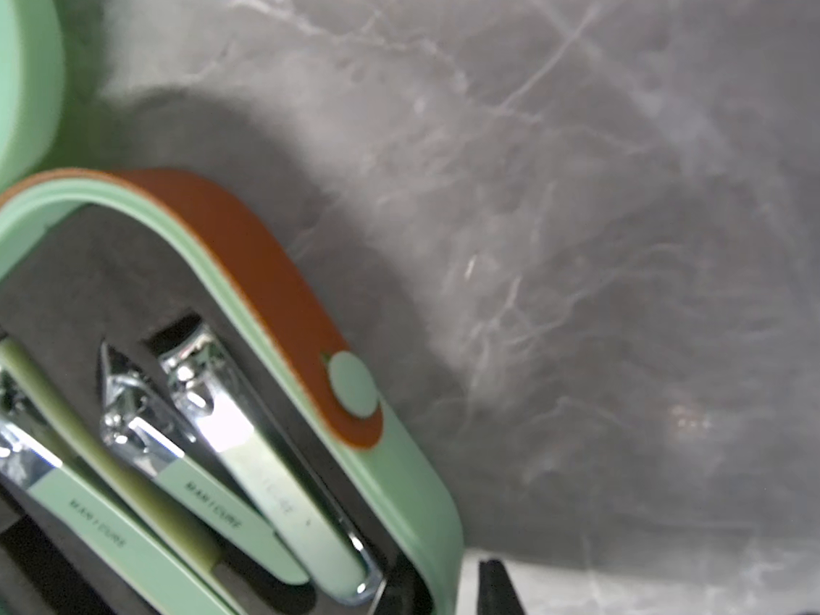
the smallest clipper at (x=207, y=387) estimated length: 0.057 metres
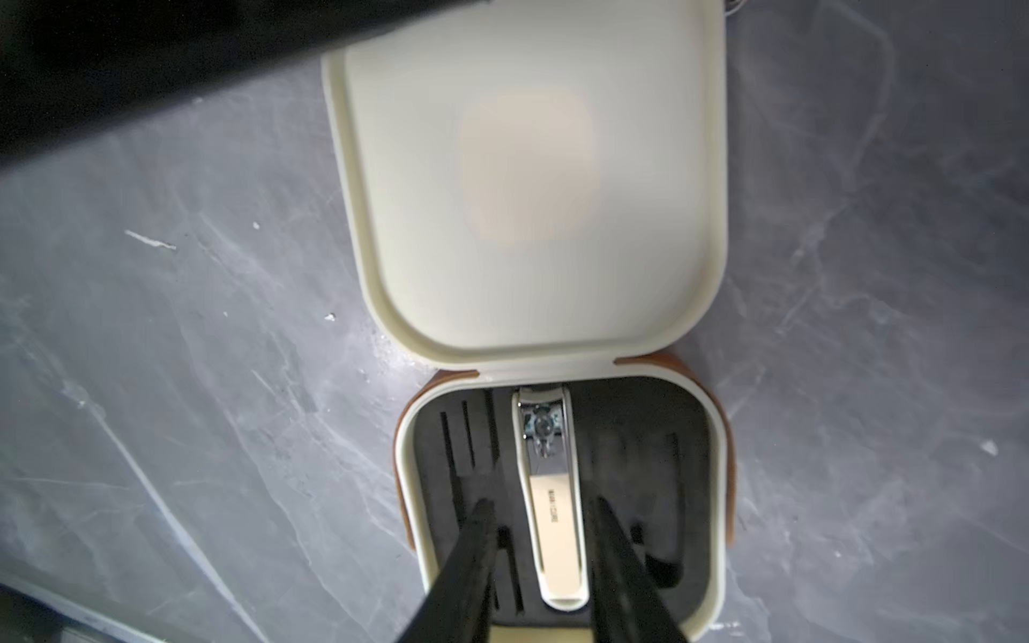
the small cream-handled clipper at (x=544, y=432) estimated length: 0.078 metres
